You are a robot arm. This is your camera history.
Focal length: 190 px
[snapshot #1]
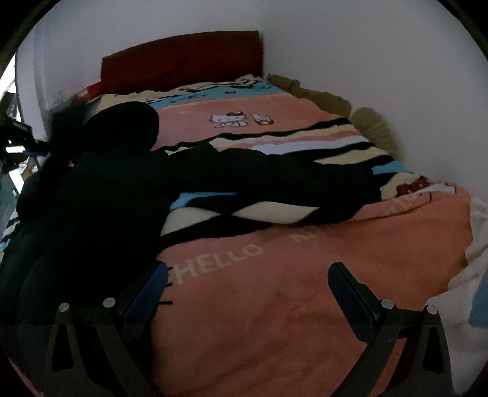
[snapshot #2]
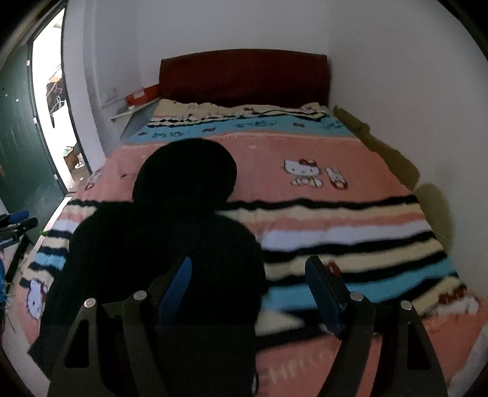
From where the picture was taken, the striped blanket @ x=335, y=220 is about 47.8 cm away.
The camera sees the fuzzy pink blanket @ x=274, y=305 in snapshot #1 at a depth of 16.9 cm.
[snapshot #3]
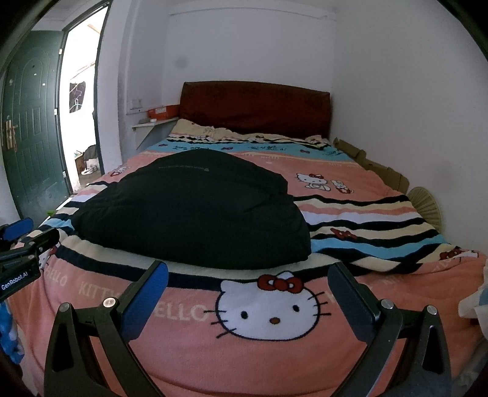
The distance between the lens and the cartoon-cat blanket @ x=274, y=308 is 23.6 cm.
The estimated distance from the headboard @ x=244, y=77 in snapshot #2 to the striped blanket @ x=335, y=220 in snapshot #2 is 135.5 cm.
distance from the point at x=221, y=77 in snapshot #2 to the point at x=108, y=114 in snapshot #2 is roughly 96.3 cm
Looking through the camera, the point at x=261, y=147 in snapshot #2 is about 83.4 cm away.
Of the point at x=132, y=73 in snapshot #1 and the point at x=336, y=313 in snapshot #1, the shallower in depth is the point at x=336, y=313 in snapshot #1.
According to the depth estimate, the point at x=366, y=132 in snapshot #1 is 53.3 cm from the camera.
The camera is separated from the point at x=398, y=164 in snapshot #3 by 71.5 cm.
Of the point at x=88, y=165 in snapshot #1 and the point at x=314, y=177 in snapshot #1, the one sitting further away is the point at x=88, y=165 in snapshot #1.
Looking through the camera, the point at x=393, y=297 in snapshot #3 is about 23.6 cm away.
